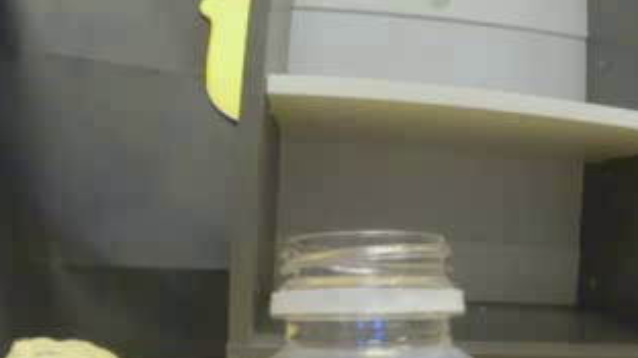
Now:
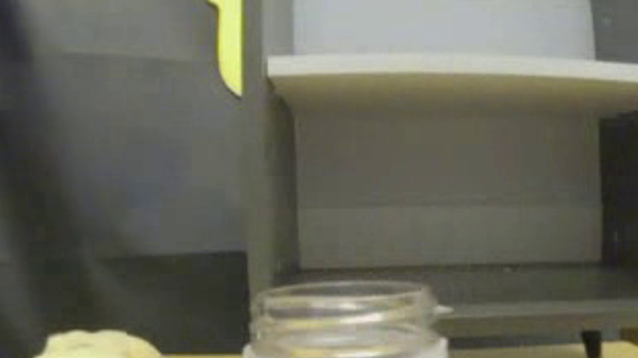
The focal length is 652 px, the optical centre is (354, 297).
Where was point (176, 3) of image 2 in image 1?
[170, 13]
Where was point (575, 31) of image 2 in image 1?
[569, 73]
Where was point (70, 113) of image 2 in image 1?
[53, 115]
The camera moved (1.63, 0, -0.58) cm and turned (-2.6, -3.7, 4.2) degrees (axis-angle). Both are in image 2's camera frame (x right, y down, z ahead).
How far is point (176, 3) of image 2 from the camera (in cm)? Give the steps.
In image 1: (170, 13)
Lens distortion: too large to triangulate
Depth ~ 115.9 cm
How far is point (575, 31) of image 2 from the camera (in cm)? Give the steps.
In image 1: (569, 73)
Lens distortion: too large to triangulate
Depth ~ 73.4 cm
